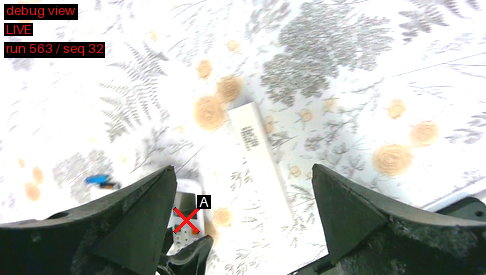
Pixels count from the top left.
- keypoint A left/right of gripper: Left.
